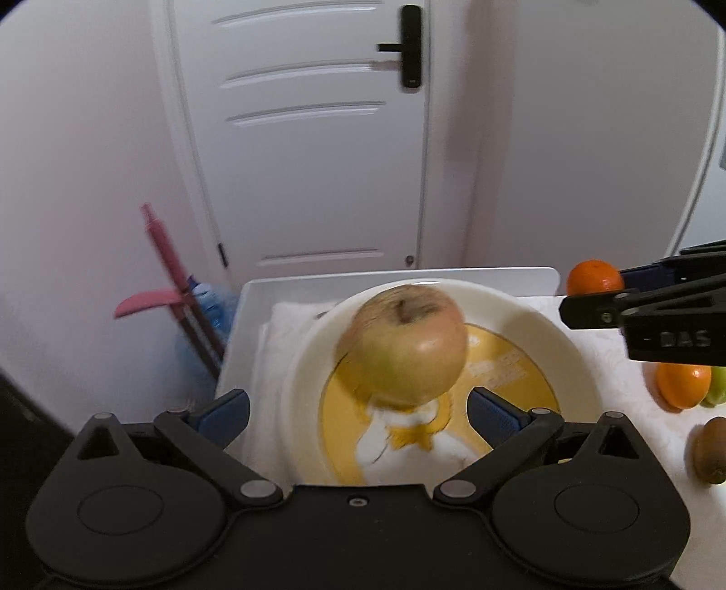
> Guess how far point [509, 291] is from the lens.
A: 160.2 cm
B: 49.2 cm
C: 27.3 cm
D: 88.8 cm
C
> Looking at this photo, is point [248, 151] farther from the camera than point [345, 205]?
A: Yes
B: No
B
> Point [264, 179] or point [254, 95], farther from camera?
A: point [264, 179]
B: point [254, 95]
A
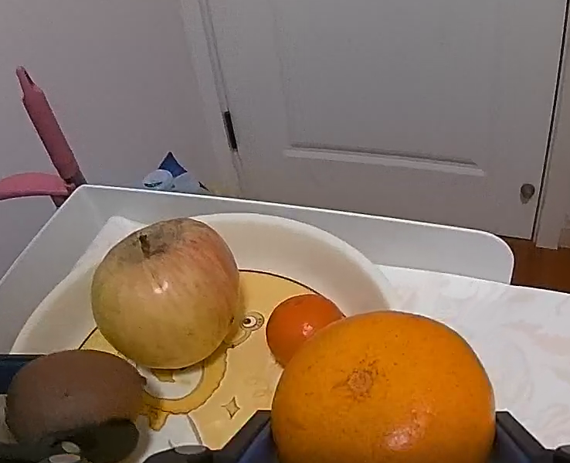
> Guess how far point [558, 25] is from the lens.
A: 96.0 cm
B: 184.4 cm
A
> Looking at this photo, is point [161, 83] farther from the camera than point [45, 427]?
A: No
B: Yes
B
> Point [67, 67] or point [134, 114], farther from camera?
A: point [134, 114]
B: point [67, 67]
A
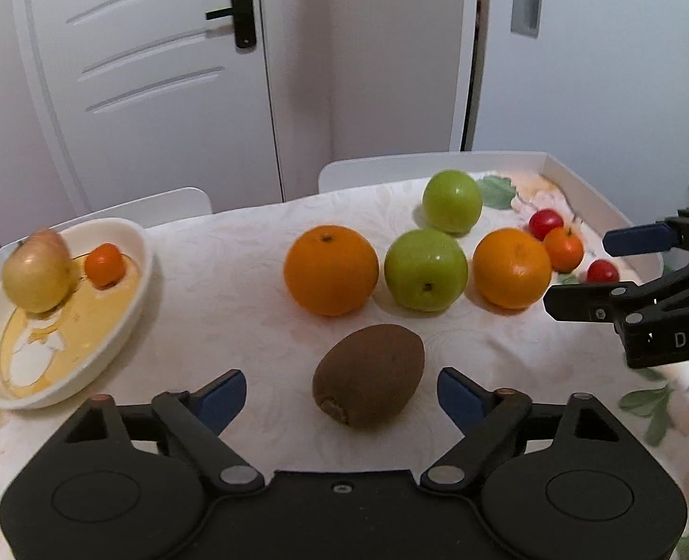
> Guess how far point [539, 117] is from the lens.
A: 39.6 cm
B: 63.5 cm
A
> Looking at this photo, is point [414, 147] farther from the camera than point [144, 187]?
A: Yes
B: No
B
> Point [266, 15] or point [321, 68], farther from camera?
A: point [321, 68]
B: point [266, 15]
A
